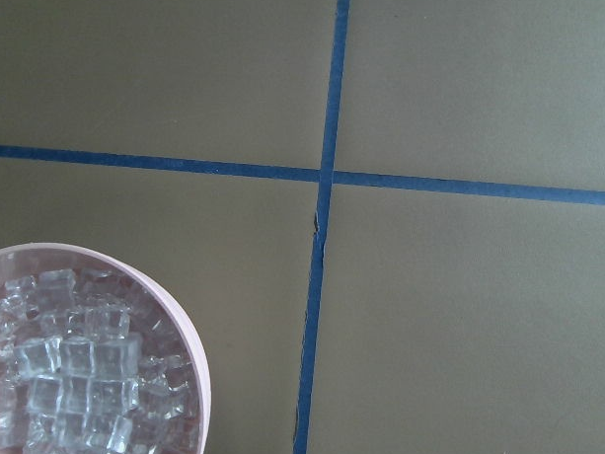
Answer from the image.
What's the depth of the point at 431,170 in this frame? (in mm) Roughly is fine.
357 millimeters
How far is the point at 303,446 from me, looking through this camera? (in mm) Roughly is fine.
353 millimeters
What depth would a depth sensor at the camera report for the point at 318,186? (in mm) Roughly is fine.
363 millimeters
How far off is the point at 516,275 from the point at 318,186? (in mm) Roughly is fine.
167 millimeters
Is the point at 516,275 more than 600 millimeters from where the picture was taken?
nope
